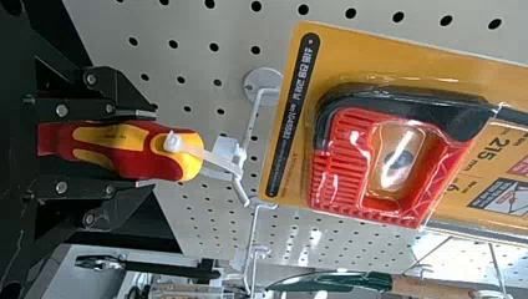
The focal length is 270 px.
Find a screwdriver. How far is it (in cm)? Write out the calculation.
Position in the image: (131, 150)
Edges: (119, 174), (121, 123)
Span in pixels = √((121 − 119)² + (174 − 123)²) = 51 px
True span ≈ 2.4 cm
Depth = focal length × true span ÷ span in pixels = 270 × 2.4 ÷ 51 = 12.7 cm
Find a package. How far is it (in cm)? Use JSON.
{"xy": [336, 168], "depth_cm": 14.5}
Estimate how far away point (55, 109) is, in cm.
9.4
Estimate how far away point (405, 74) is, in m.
0.115
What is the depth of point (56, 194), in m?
0.095
